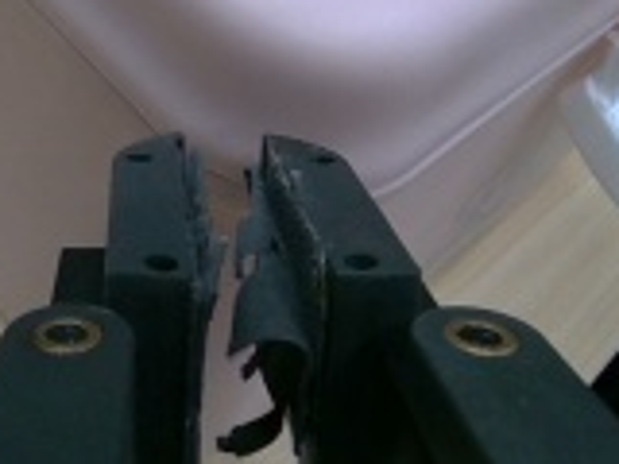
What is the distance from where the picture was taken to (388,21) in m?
0.117

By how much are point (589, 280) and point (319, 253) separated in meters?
0.242

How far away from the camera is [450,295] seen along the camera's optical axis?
0.282 m

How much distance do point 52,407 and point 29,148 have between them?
0.113 metres

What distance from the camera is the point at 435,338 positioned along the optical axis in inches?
2.97

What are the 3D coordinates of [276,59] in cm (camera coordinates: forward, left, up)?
(10.8, 0.4, 2.2)

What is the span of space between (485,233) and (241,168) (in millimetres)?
196

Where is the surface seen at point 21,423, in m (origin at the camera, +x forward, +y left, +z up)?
(0.059, 0.021, -0.014)

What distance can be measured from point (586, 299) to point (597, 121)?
13.8 centimetres

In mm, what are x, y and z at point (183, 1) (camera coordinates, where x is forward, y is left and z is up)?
(101, 15, 28)

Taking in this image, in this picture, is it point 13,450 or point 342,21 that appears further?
point 342,21

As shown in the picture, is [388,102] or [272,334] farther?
[388,102]

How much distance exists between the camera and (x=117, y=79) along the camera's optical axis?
113 millimetres

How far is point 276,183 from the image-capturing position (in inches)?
3.75

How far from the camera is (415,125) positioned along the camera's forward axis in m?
0.112

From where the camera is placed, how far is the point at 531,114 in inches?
6.82

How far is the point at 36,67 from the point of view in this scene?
139 mm

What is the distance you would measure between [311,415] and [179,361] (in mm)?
14

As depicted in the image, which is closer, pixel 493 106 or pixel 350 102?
pixel 350 102

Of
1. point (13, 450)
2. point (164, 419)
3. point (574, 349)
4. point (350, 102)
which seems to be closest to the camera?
point (13, 450)

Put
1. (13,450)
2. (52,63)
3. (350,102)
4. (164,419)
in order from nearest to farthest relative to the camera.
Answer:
(13,450) < (164,419) < (350,102) < (52,63)

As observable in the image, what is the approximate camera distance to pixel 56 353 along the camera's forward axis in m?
0.067
